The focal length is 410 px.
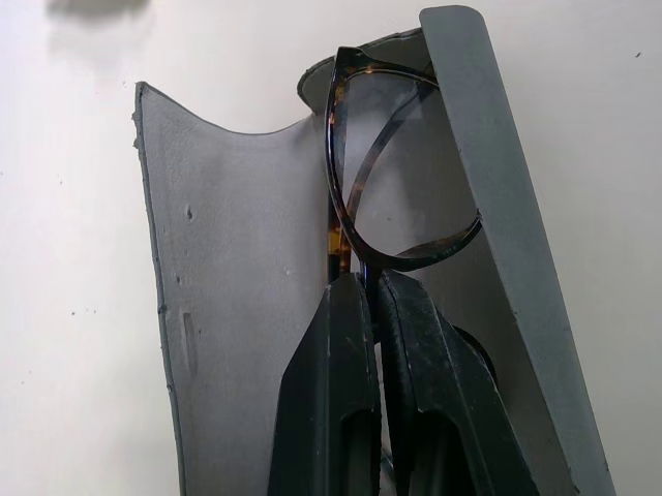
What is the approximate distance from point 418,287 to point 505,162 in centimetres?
3.8

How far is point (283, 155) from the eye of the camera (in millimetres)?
147

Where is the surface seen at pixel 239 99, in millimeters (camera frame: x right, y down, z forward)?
(-38, -61, 163)

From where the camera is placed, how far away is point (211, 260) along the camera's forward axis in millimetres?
116

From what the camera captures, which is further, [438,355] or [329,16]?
[329,16]

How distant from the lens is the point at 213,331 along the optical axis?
0.349ft

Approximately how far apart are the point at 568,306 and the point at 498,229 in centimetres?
4.1

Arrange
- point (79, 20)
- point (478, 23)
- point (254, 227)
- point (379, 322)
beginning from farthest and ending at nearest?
point (79, 20) → point (254, 227) → point (478, 23) → point (379, 322)

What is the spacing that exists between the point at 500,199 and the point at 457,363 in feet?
0.143

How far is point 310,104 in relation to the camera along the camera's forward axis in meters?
0.145

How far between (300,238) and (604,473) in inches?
3.88

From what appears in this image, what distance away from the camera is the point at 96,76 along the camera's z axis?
0.201 metres

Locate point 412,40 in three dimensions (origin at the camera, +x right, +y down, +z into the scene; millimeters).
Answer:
(23, -60, 115)

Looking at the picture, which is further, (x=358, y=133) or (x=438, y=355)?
(x=358, y=133)

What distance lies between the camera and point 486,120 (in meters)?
0.098

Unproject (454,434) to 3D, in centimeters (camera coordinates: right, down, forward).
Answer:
(1.7, 2.6, 5.7)

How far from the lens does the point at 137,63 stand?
7.53 inches

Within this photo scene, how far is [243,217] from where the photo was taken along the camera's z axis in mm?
131

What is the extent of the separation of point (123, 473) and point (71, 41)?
216 millimetres

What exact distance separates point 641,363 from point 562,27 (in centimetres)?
10.1

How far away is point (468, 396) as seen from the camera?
0.198 ft

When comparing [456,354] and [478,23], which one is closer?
[456,354]

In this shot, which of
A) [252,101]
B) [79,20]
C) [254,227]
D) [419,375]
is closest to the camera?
[419,375]
